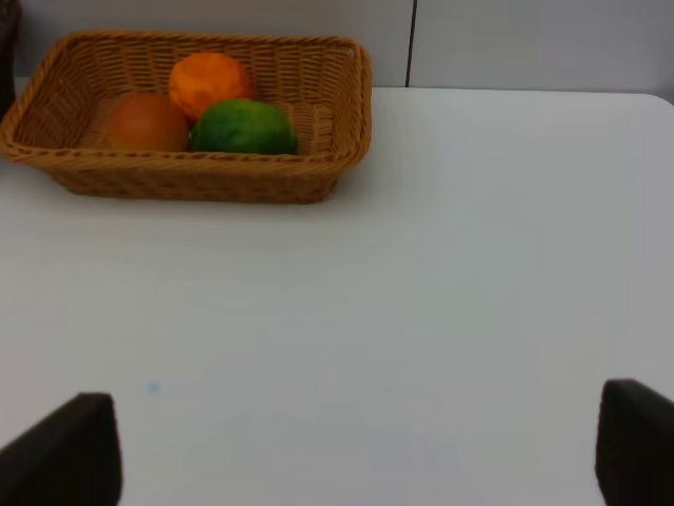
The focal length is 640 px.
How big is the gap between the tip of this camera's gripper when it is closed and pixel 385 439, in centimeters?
30.4

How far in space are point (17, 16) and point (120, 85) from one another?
0.346 feet

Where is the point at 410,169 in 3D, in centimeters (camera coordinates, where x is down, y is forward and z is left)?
(-7.9, 59.0, -6.5)

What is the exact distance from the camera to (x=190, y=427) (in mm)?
415

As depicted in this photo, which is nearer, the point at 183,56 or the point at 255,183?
the point at 255,183

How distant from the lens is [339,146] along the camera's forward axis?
57.5 cm

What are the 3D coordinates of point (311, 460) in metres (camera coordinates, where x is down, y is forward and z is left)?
(0.127, 0.400, 0.017)

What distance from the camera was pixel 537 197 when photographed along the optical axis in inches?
22.23

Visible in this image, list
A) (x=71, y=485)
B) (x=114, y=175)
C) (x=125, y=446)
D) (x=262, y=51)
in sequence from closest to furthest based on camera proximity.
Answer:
(x=71, y=485), (x=125, y=446), (x=114, y=175), (x=262, y=51)

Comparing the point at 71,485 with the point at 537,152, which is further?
the point at 537,152

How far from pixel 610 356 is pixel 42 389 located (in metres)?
0.388

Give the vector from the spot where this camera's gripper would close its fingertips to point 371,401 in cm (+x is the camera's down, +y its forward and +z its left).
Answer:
(6.7, 30.8, -1.9)

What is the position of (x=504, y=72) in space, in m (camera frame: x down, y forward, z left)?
(-0.187, 0.662, -0.170)

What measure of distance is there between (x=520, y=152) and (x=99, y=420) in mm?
554

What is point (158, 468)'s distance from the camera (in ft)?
1.299

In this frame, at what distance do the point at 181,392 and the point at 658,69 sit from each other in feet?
1.829

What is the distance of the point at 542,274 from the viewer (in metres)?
0.504

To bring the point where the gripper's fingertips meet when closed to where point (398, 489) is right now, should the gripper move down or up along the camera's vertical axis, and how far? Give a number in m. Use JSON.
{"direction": "down", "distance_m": 0.111}

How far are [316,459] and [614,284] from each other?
26.8cm

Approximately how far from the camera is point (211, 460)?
40.0 centimetres

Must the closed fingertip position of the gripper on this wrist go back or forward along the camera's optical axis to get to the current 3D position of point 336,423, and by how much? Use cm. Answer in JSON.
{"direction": "forward", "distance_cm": 29.7}

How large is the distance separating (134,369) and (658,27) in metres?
0.565

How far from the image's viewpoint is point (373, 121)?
2.095 ft

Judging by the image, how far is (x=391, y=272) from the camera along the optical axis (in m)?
0.505

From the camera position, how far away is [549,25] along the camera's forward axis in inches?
24.54

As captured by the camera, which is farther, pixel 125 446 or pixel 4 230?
pixel 4 230

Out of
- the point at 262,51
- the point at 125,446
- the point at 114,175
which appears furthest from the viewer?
the point at 262,51
